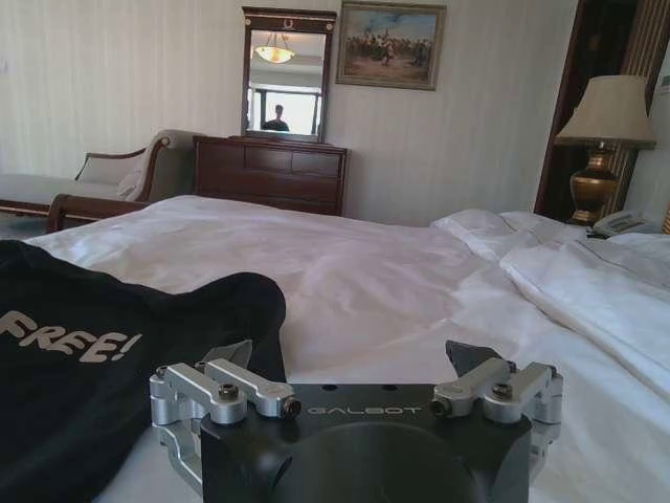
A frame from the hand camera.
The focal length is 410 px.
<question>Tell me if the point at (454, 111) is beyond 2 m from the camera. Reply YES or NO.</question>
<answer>YES</answer>
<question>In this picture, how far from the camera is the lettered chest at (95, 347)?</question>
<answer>~0.49 m</answer>
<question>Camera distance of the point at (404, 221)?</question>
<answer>~3.46 m</answer>
